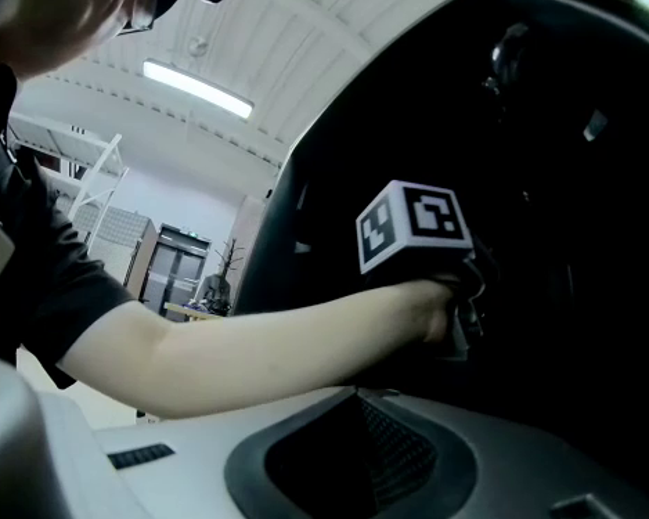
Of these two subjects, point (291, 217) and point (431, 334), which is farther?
point (291, 217)

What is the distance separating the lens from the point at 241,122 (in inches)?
89.43

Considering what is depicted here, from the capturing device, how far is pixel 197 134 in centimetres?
237.8

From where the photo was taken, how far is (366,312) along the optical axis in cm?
14.8

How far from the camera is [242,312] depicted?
237 mm

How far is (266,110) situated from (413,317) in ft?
8.777

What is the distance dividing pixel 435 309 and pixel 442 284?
2.4cm

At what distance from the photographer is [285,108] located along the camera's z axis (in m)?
2.040

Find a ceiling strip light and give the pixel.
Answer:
(197, 89)

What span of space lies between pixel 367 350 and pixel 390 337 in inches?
0.87

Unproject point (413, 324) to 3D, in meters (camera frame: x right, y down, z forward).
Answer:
(0.071, 0.052, 0.153)

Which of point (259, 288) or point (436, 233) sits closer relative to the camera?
point (436, 233)

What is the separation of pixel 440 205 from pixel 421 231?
0.123 feet

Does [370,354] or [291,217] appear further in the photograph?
[291,217]

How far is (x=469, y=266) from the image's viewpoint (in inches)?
5.71

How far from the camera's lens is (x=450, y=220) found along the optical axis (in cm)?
15.4

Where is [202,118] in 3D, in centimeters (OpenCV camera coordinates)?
(-152.3, -173.8, 221.4)

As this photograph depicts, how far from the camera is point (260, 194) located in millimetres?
2909
